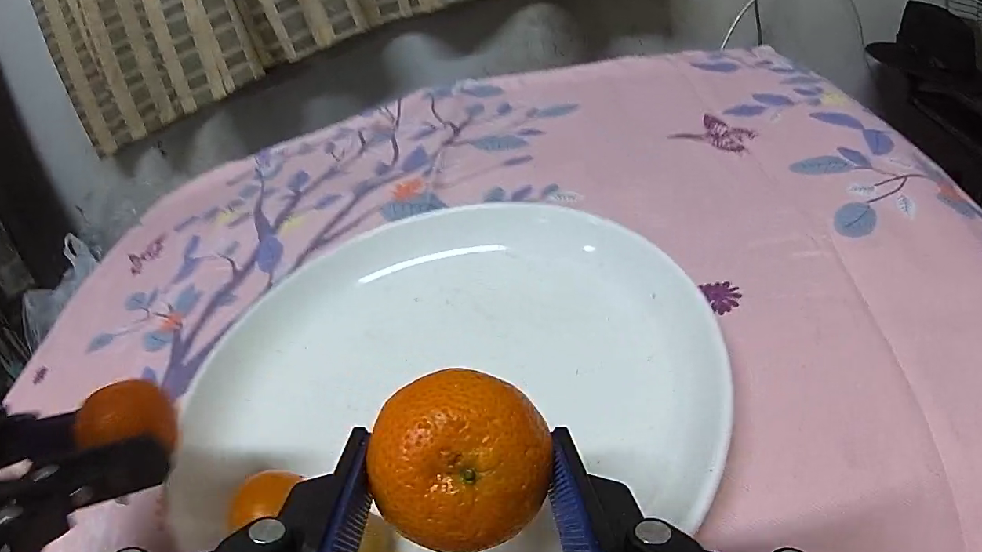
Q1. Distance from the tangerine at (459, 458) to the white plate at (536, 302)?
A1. About 0.156 meters.

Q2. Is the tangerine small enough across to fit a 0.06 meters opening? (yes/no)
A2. Yes.

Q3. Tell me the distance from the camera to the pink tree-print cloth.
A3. About 0.155 meters.

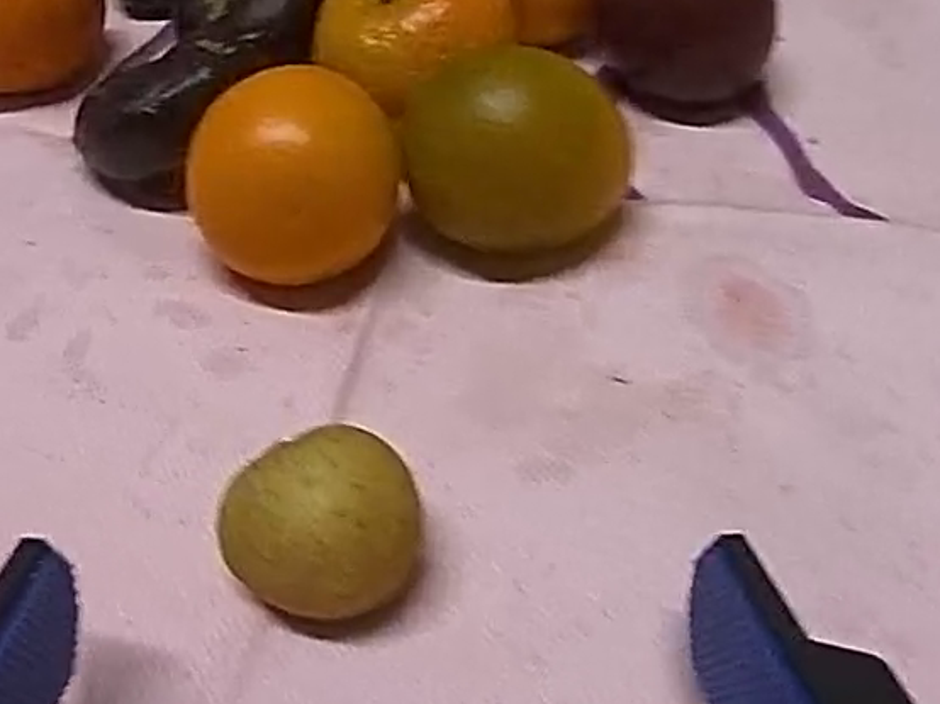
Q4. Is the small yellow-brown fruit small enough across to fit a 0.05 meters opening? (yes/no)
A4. Yes.

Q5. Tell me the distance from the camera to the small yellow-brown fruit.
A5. About 0.127 meters.

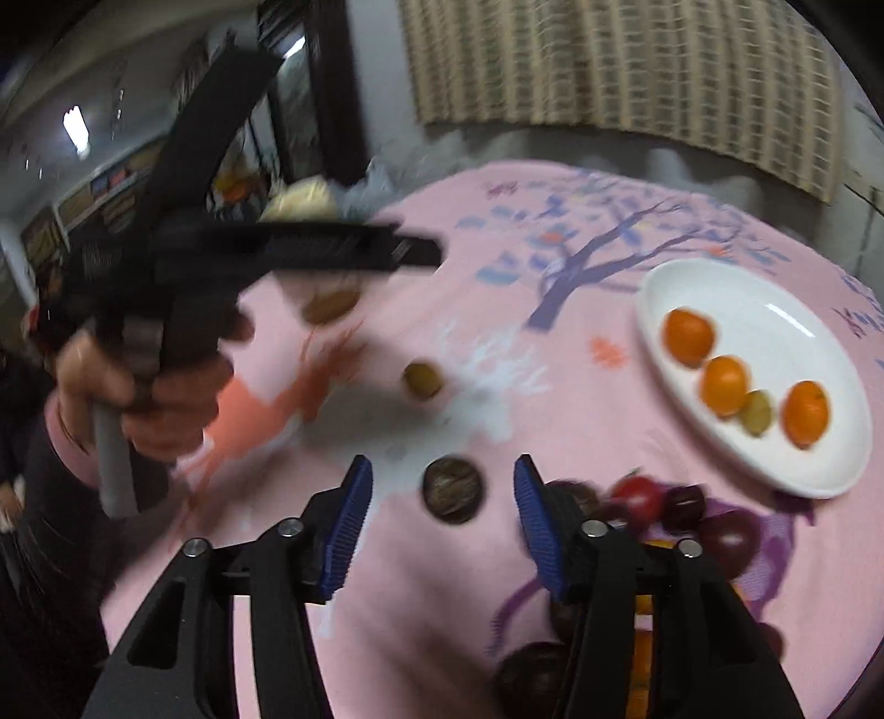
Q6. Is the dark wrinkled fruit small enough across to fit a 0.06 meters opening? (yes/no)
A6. Yes.

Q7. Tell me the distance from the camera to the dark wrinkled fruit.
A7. About 0.164 meters.

